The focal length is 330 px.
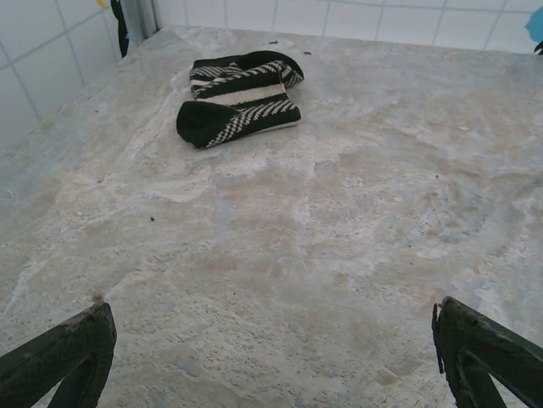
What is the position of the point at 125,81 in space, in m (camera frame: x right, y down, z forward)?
(-0.145, -0.125, 0.332)

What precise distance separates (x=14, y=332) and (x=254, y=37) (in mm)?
410

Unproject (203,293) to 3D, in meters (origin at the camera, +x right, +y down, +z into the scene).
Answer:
(-0.033, 0.043, 0.162)

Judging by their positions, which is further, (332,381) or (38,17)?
(38,17)

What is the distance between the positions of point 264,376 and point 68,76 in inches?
15.60

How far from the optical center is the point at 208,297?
6.34 inches

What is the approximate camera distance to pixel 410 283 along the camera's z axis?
169 mm

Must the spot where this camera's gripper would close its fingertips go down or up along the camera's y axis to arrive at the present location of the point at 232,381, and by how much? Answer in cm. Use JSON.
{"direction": "down", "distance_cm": 3.8}

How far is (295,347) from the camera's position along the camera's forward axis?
14.5 cm

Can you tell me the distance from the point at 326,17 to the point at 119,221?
1.378 feet

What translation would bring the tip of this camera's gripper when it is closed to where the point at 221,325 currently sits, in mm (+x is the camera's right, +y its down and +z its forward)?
(-23, 21, 55)

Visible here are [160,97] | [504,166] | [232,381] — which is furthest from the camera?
[160,97]

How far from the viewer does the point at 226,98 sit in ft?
0.908

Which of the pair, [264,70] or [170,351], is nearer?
[170,351]

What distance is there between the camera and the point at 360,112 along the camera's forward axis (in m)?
0.296

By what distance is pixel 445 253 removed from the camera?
18.3 cm

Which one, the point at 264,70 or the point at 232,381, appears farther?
the point at 264,70

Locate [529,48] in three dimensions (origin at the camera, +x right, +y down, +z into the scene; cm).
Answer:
(35.5, -21.5, 45.1)

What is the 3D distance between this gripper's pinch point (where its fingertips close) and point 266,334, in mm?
59

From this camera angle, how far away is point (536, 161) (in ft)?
0.817

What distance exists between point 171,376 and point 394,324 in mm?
101

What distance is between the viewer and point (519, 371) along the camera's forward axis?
64mm

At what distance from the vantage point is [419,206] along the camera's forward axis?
0.691ft

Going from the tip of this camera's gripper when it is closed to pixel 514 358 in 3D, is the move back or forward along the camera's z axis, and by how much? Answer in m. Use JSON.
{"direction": "back", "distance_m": 0.030}

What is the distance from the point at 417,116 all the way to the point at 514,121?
0.282ft

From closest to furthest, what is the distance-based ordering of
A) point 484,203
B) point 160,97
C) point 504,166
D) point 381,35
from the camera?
1. point 484,203
2. point 504,166
3. point 160,97
4. point 381,35

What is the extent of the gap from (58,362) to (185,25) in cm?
48.9
